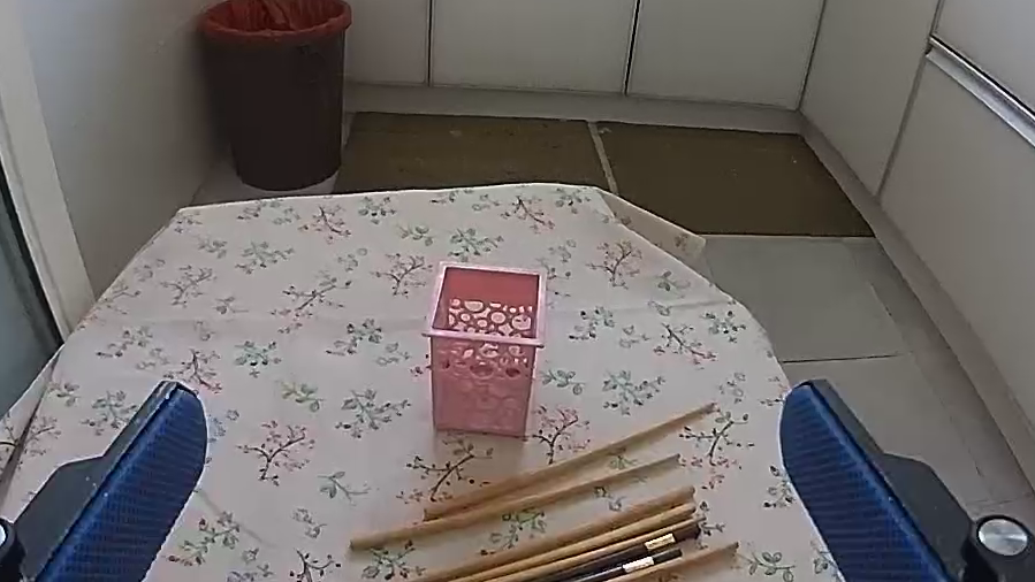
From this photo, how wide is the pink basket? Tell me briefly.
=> Around 6.8 centimeters, I'd say.
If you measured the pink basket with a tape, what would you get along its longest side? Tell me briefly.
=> I'd put the pink basket at 11.8 centimeters.
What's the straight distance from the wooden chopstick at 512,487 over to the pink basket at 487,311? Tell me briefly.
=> About 13.0 centimeters apart.
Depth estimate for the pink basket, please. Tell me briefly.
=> About 51.4 centimeters from the camera.
